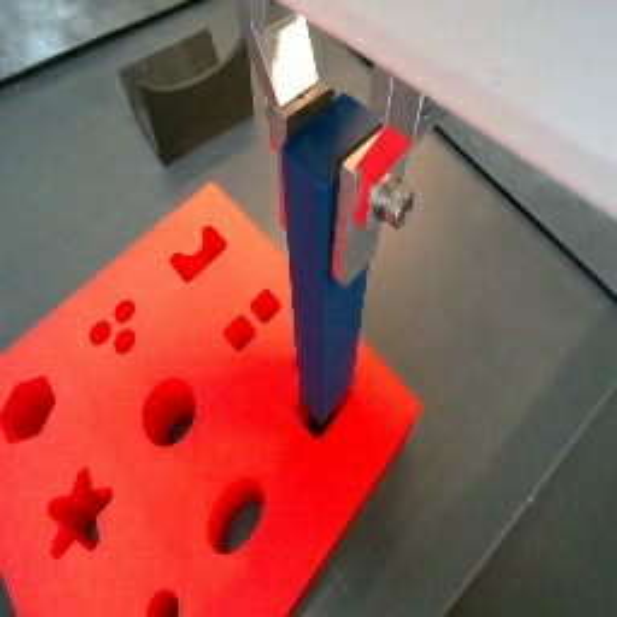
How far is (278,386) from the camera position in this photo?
0.256 m

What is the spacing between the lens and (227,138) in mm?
440

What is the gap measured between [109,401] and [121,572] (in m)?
0.082

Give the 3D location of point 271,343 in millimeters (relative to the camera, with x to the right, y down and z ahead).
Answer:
(-21, 17, 269)

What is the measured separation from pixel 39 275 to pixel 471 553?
41.0cm

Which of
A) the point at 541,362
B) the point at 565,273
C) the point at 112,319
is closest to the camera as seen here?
the point at 112,319

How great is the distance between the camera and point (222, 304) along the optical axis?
11.15 inches

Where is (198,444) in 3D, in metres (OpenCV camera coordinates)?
(-0.065, 0.064, 0.239)

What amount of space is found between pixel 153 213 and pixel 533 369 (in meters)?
0.376

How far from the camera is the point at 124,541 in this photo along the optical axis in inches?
8.50

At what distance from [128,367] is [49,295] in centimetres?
15.0

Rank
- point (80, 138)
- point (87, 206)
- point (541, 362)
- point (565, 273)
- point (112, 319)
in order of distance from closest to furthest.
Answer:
1. point (112, 319)
2. point (541, 362)
3. point (565, 273)
4. point (87, 206)
5. point (80, 138)

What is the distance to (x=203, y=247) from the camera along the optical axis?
309 mm

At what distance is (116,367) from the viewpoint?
0.859 feet

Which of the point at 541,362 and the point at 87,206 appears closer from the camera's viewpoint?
the point at 541,362

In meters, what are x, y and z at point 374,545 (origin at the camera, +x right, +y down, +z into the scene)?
(0.051, 0.122, 0.260)

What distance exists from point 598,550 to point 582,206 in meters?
0.260

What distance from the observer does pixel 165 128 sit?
397 mm

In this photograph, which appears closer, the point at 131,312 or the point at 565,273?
the point at 131,312

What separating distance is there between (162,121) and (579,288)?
1.403ft

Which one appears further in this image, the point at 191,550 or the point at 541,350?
the point at 541,350

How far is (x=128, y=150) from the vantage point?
0.432 m

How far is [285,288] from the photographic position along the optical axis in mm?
289
